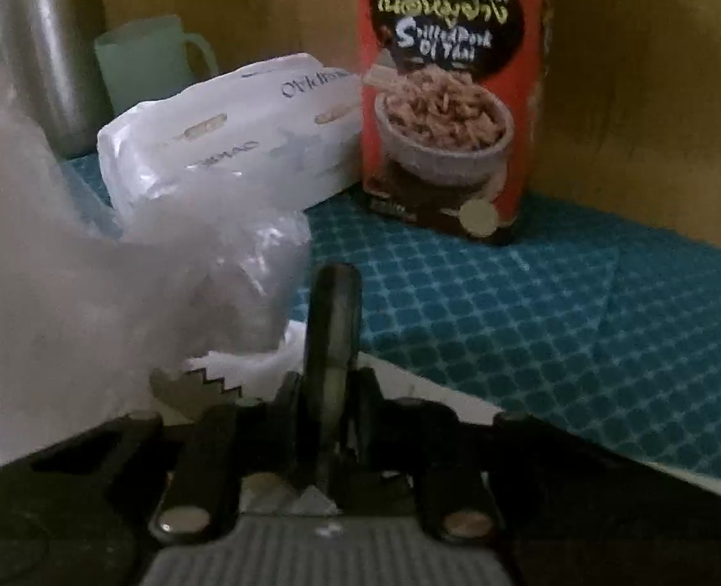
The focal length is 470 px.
Distance of pixel (680, 390) from the lens, in m? Number only.
0.157

depth from camera for pixel (378, 29)
I need it in m. Number only.
0.191

What is the depth value of pixel (140, 247), in m? Number only.
0.105

Please compute the straight-line distance between pixel (378, 29) and pixel (187, 403). I need it in m. Number only.
0.176

